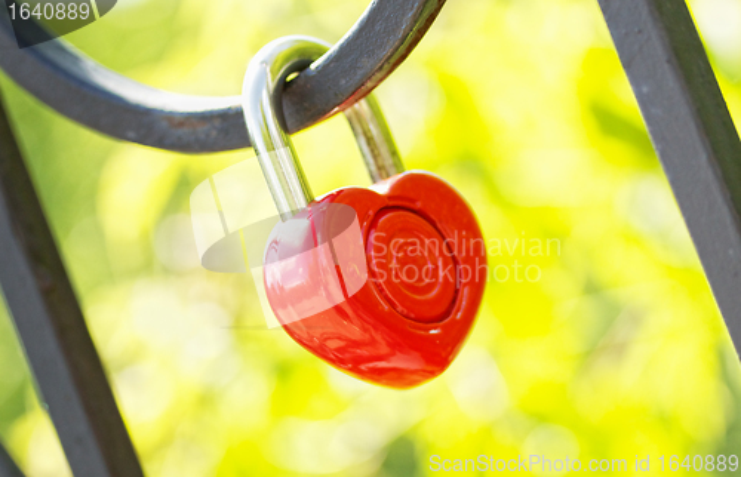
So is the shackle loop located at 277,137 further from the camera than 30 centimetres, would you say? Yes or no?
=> no
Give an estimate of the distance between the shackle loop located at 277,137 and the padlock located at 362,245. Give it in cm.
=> 2.3
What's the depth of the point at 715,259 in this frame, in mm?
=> 125
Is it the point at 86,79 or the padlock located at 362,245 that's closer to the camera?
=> padlock located at 362,245
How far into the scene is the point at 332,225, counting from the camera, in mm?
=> 153
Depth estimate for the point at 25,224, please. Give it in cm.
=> 17.5
